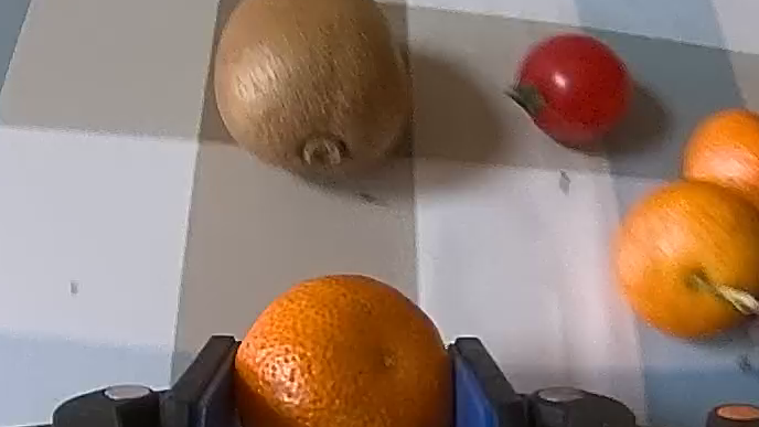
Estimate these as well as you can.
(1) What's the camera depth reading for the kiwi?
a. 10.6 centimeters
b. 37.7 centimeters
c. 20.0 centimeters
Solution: c. 20.0 centimeters
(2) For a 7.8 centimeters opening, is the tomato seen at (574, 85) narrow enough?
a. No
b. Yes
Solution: b. Yes
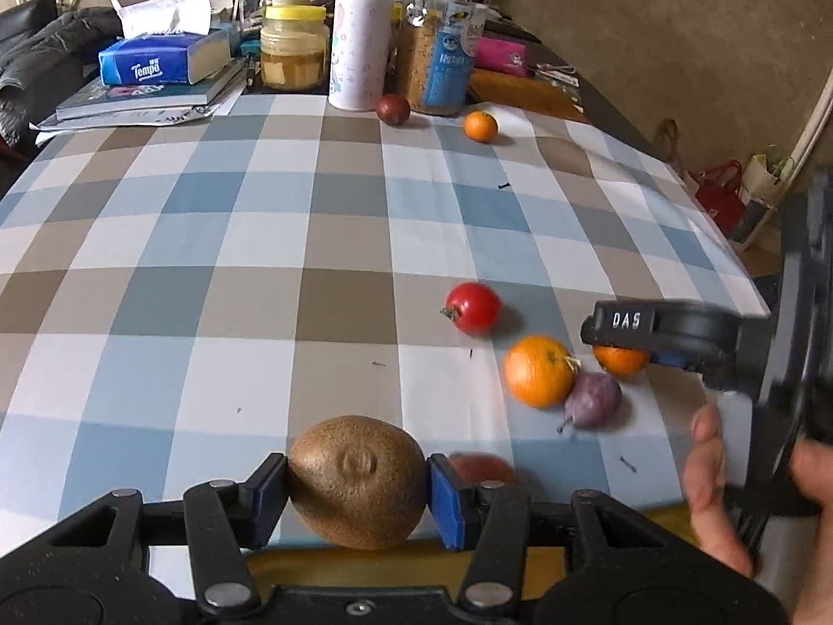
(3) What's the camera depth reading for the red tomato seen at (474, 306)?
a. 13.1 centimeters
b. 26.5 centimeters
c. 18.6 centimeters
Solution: b. 26.5 centimeters
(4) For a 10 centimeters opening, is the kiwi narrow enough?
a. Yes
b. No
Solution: a. Yes
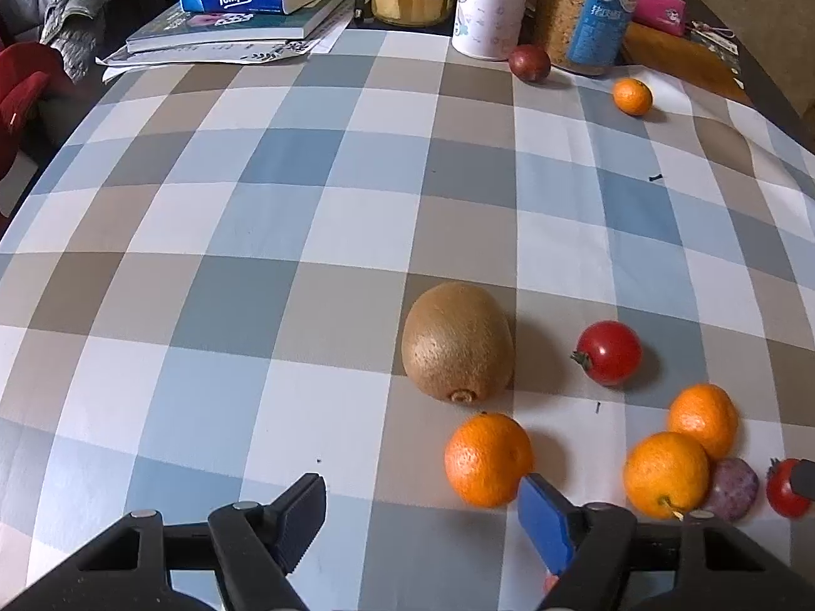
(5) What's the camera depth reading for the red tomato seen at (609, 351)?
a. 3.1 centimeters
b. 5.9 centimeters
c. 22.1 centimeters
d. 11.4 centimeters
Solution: c. 22.1 centimeters
